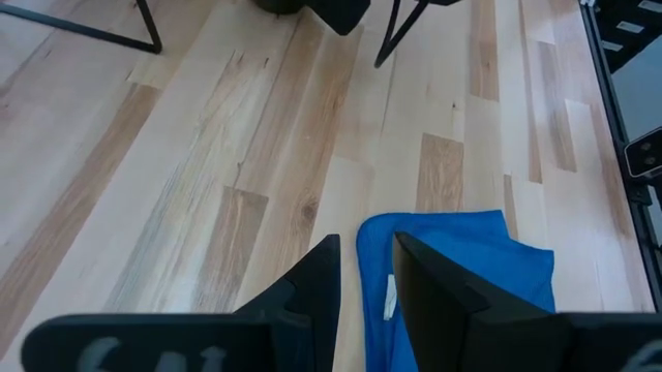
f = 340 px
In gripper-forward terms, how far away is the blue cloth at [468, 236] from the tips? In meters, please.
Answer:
0.171 meters.
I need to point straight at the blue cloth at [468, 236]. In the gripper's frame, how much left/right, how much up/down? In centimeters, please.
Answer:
Right by 10.9 centimeters, then down by 8.6 centimeters.
